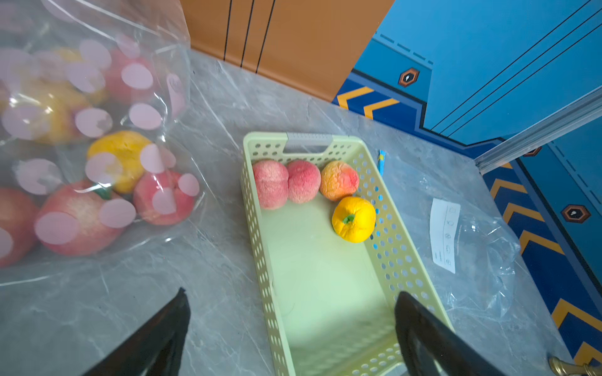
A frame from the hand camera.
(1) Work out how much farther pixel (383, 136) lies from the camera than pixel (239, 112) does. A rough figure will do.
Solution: 15 cm
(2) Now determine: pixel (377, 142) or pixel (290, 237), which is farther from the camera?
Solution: Pixel (377, 142)
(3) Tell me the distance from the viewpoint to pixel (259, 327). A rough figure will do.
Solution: 25 cm
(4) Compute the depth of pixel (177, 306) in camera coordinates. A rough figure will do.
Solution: 9 cm
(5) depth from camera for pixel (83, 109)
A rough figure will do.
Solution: 19 cm
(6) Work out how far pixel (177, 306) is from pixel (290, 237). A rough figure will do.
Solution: 24 cm
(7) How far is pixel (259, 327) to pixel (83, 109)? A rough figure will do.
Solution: 28 cm
